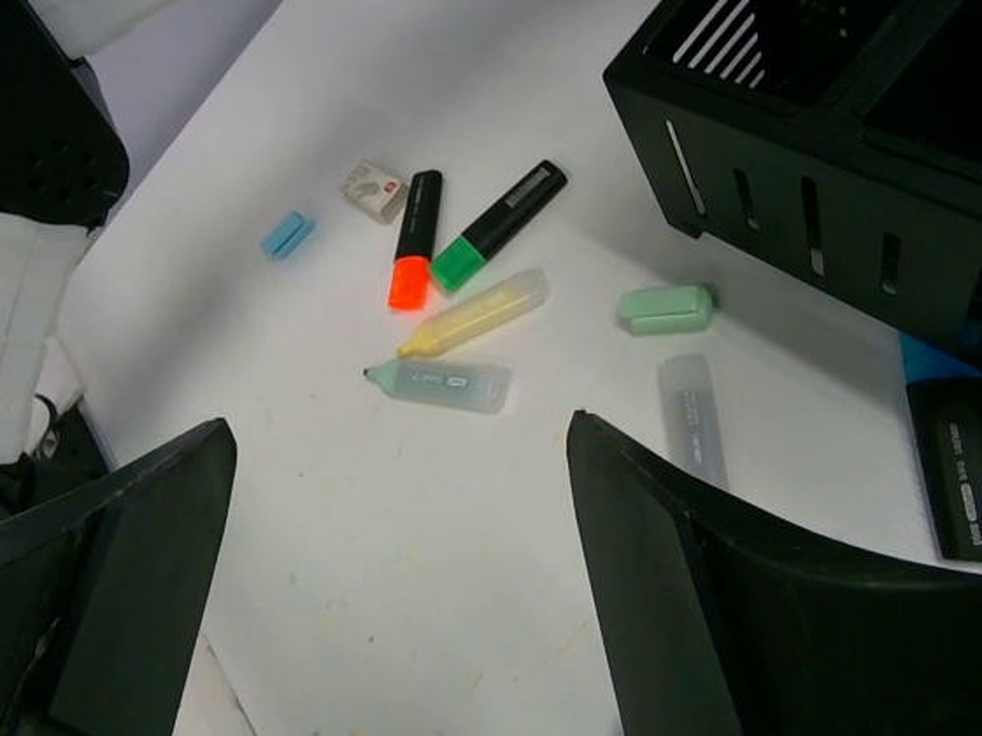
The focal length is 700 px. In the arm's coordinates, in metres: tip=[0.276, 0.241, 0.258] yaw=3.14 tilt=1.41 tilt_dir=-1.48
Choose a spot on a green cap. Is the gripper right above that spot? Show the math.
Green cap: pixel (462, 258)
Spot straight below the gripper: (658, 591)
Offset right in the image: about -0.080 m
Offset up in the image: about 0.206 m
Image right, in the arm's axes = (cos(yaw), sin(yaw)) = (cos(3.14), sin(3.14)) = (-1.000, 0.002)
Image up, in the arm's axes = (-sin(yaw), cos(yaw)) = (-0.002, -1.000)
Move = offset right * image right + offset up * image up = -0.080 * (-1.000, 0.002) + 0.206 * (-0.002, -1.000) = (0.080, -0.206) m
Target = tip + move = (0.276, 0.241) + (0.080, -0.206) = (0.356, 0.035) m
Distance to move = sqrt(0.080^2 + (-0.206)^2) = 0.221 m
Lined up (within 0.02 m)? 0.221 >= 0.02, so no
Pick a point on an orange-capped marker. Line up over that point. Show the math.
Orange-capped marker: pixel (423, 209)
Spot straight below the gripper: (658, 591)
Offset right in the image: about -0.108 m
Offset up in the image: about 0.258 m
Image right, in the arm's axes = (cos(yaw), sin(yaw)) = (cos(3.14), sin(3.14)) = (-1.000, 0.002)
Image up, in the arm's axes = (-sin(yaw), cos(yaw)) = (-0.002, -1.000)
Move = offset right * image right + offset up * image up = -0.108 * (-1.000, 0.002) + 0.258 * (-0.002, -1.000) = (0.107, -0.258) m
Target = tip + move = (0.276, 0.241) + (0.107, -0.258) = (0.383, -0.017) m
Distance to move = sqrt(0.107^2 + (-0.258)^2) = 0.279 m
Lined up already (within 0.02 m)? 0.279 >= 0.02, so no
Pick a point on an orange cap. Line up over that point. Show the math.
Orange cap: pixel (411, 270)
Spot straight below the gripper: (658, 591)
Offset right in the image: about -0.119 m
Offset up in the image: about 0.212 m
Image right, in the arm's axes = (cos(yaw), sin(yaw)) = (cos(3.14), sin(3.14)) = (-1.000, 0.002)
Image up, in the arm's axes = (-sin(yaw), cos(yaw)) = (-0.002, -1.000)
Move = offset right * image right + offset up * image up = -0.119 * (-1.000, 0.002) + 0.212 * (-0.002, -1.000) = (0.119, -0.212) m
Target = tip + move = (0.276, 0.241) + (0.119, -0.212) = (0.395, 0.029) m
Distance to move = sqrt(0.119^2 + (-0.212)^2) = 0.243 m
Lined up already (within 0.02 m)? 0.243 >= 0.02, so no
